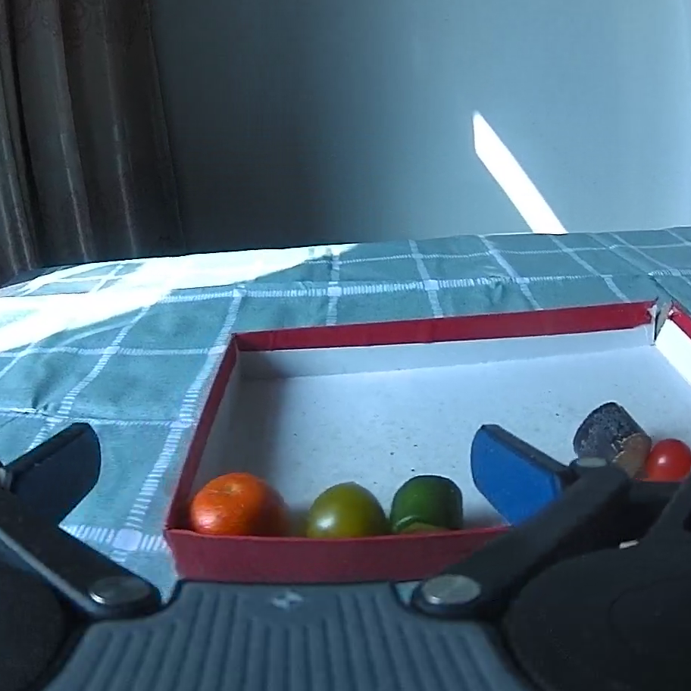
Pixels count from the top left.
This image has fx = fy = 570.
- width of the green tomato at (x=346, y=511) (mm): 30
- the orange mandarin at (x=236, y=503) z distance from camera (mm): 222
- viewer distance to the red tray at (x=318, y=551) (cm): 20.3
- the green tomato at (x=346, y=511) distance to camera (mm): 217
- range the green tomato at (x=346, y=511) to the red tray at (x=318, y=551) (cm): 2.2
